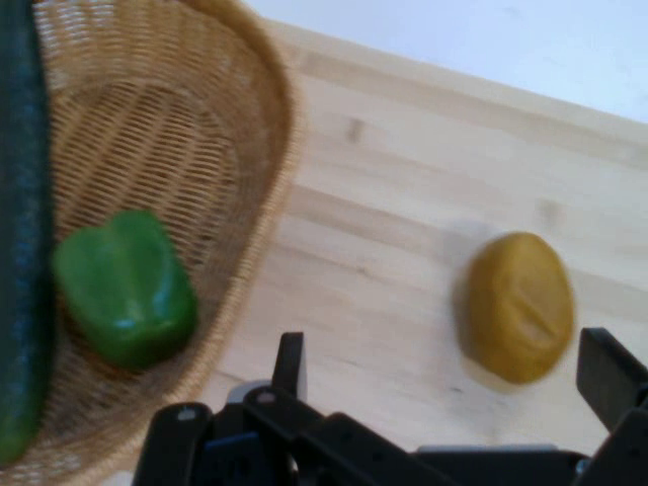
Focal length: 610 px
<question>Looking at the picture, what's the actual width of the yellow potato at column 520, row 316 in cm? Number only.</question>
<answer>6.0</answer>
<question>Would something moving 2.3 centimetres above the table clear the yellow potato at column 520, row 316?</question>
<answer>no</answer>
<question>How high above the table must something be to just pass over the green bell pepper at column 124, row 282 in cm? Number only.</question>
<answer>7.4</answer>
